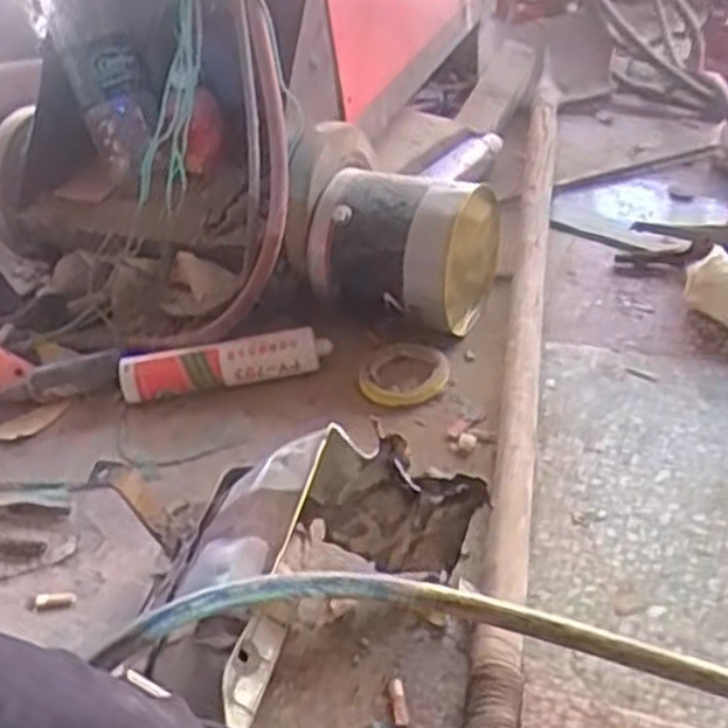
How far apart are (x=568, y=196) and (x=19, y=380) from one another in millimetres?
760

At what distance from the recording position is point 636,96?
1.51 meters

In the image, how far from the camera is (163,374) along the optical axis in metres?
0.97

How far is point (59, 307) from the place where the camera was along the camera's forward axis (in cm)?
109.8

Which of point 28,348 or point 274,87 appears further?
point 28,348

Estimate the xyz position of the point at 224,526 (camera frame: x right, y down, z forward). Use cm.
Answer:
(-9.5, 11.1, 62.8)

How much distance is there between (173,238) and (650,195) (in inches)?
24.21

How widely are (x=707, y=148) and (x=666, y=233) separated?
1.158 ft

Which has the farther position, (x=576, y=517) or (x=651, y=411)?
(x=651, y=411)

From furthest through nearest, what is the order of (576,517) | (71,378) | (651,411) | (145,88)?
(145,88) > (71,378) > (651,411) > (576,517)

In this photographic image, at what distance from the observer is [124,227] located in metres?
1.09

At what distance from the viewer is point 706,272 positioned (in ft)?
3.12

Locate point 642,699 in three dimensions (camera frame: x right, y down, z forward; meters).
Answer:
(0.196, 0.236, 0.640)

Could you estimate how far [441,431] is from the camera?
0.90 meters

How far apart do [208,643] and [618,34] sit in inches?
54.01

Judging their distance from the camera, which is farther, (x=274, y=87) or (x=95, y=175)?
(x=95, y=175)

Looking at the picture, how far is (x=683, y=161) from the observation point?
1302mm

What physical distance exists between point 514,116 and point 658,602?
101.7 centimetres

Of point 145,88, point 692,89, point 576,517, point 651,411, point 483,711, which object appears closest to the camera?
point 483,711

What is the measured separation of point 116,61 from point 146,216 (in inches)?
8.01

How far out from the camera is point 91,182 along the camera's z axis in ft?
3.71

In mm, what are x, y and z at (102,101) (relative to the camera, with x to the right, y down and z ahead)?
(-320, -322, 1136)

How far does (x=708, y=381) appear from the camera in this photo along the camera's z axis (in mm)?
903
